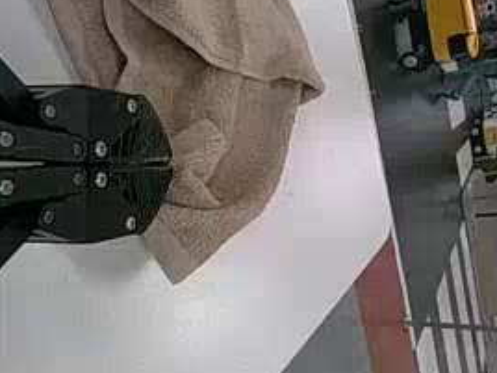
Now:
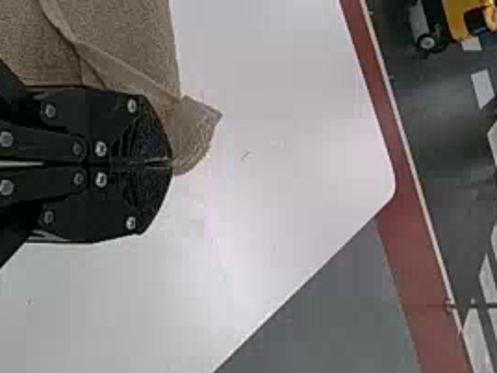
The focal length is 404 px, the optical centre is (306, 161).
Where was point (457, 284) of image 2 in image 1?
[415, 302]
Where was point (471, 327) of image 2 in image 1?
[425, 344]
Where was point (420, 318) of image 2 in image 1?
[378, 333]
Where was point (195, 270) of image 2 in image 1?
[206, 332]
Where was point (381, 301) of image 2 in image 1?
[342, 315]
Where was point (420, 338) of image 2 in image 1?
[376, 353]
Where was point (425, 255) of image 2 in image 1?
[388, 270]
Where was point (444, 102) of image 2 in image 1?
[419, 121]
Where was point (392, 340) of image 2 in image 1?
[349, 355]
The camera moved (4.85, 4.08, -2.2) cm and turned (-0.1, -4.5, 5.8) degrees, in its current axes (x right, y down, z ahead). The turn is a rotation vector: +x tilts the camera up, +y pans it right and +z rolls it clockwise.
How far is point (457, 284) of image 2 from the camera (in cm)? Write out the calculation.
Same point in image 1: (415, 302)
Lens distortion: small
Corrected for the turn = (415, 302) rotated by (0.1, 4.5, -5.8) degrees = (464, 291)
Shift in x = 464 - 457 = 7 px, too small to triangulate
Depth by eye ≈ 344.1 cm
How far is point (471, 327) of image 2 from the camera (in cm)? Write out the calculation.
Same point in image 1: (425, 344)
Lens distortion: small
Corrected for the turn = (425, 344) rotated by (0.1, 4.5, -5.8) degrees = (479, 333)
Shift in x = 479 - 471 = 8 px, too small to triangulate
Depth by eye ≈ 351.7 cm
